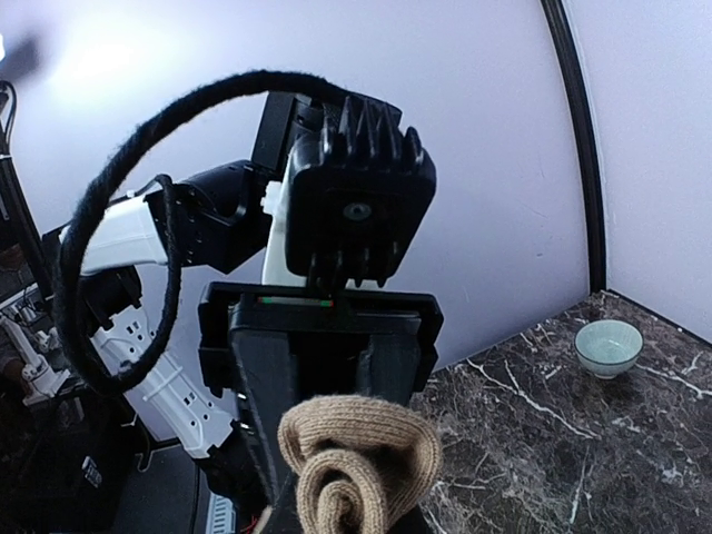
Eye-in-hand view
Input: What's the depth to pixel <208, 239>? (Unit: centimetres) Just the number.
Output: 22.3
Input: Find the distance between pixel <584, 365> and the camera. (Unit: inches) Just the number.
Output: 18.9
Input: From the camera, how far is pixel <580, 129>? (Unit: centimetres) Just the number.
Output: 61.5
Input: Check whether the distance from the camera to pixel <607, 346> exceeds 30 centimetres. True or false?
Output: true
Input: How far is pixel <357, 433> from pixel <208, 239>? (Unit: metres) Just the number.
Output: 0.183
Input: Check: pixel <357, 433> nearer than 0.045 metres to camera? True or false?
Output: false
